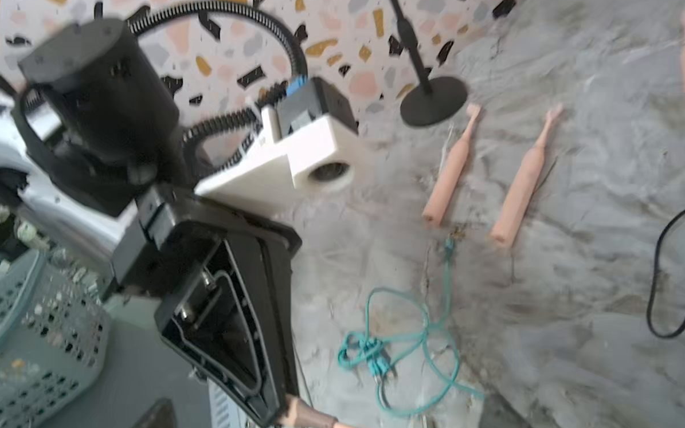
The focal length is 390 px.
Input: Q: distance between the spot at pixel (631, 65) and the spot at pixel (274, 291)?
1: 281 millimeters
2: 139 millimeters
3: 568 millimeters
4: 1148 millimeters
Output: 3
Input: Pick the farther one: the spot at pixel (338, 427) or the spot at pixel (276, 51).
1: the spot at pixel (276, 51)
2: the spot at pixel (338, 427)
Output: 1
Input: depth from camera for the spot at pixel (631, 65)
1: 1577 millimeters
2: 513 millimeters
3: 746 millimeters
4: 1084 millimeters
Output: 2
Input: Relative to the camera, is the spot at pixel (274, 291) nearer than the spot at pixel (449, 267)?
1: Yes
2: No
Output: 1
Input: The spot at pixel (26, 148) is how far from the camera?
1: 175 millimeters
2: 113 millimeters
3: 273 millimeters
4: 72 millimeters
Output: 3
Input: How far does the camera sit from the spot at pixel (44, 14)?
1: 239 millimeters
2: 546 millimeters
3: 361 millimeters
4: 826 millimeters
Output: 2
Input: Let me check the distance from the spot at pixel (26, 148) to the spot at pixel (276, 51).
1: 726 millimeters
2: 488 millimeters
Output: 2
